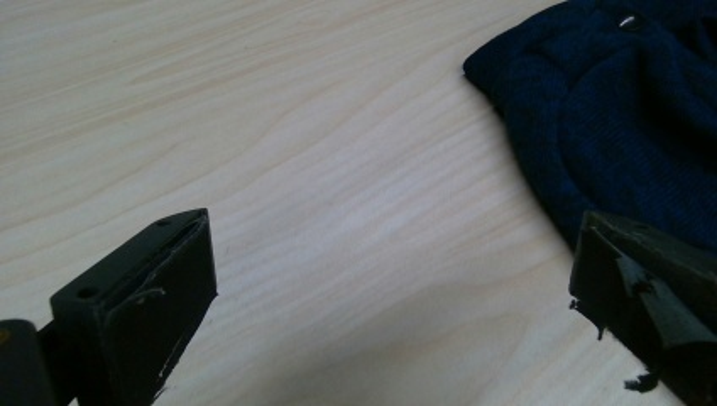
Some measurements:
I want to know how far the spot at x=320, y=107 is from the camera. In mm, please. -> 182 mm
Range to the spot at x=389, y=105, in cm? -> 18.5 cm
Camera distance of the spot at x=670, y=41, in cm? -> 17.4 cm
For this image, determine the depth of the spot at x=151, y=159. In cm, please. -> 16.4 cm
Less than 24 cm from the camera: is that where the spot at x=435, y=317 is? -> yes
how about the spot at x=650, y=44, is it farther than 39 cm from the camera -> no
